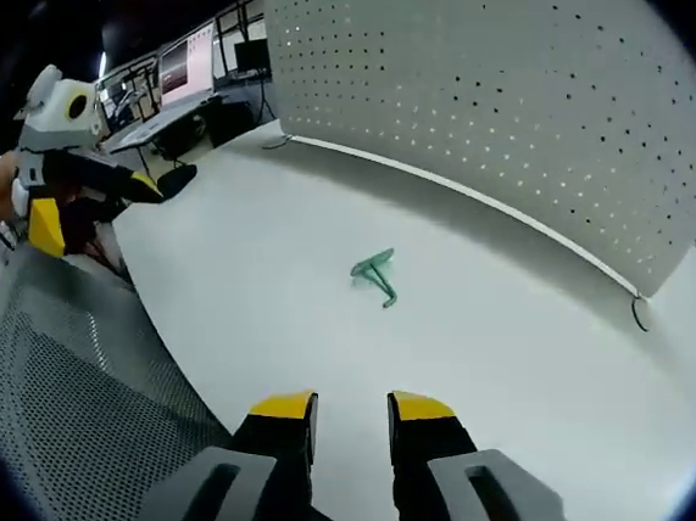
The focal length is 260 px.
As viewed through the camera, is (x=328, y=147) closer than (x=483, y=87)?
No

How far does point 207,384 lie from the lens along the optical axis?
16.5cm

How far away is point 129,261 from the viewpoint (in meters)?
0.27

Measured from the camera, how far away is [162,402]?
15.0cm

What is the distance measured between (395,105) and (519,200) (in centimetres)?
20.5

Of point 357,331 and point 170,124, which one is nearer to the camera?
point 357,331

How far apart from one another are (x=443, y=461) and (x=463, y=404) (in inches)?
4.93

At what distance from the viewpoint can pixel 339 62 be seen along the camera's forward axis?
29.8 centimetres

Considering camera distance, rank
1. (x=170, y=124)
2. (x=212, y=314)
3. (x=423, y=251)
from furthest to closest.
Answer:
(x=170, y=124) > (x=423, y=251) > (x=212, y=314)

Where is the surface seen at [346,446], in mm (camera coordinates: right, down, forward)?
(-1, 121, 137)

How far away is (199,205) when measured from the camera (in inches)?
13.45

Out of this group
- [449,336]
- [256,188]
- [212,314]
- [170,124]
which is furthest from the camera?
[170,124]

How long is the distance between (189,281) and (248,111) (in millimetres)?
2377

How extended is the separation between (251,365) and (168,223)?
0.920ft

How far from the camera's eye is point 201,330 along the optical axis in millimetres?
199

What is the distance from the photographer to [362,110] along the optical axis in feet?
1.11

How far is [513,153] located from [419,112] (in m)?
0.13

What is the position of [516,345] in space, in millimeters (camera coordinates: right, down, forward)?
(142, 70, 175)

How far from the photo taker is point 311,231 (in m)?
0.28

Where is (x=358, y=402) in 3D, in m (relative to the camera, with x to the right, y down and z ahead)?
(0.008, 0.097, 0.158)

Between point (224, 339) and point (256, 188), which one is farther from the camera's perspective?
point (256, 188)

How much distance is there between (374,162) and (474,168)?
0.16 meters

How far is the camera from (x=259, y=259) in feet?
0.83
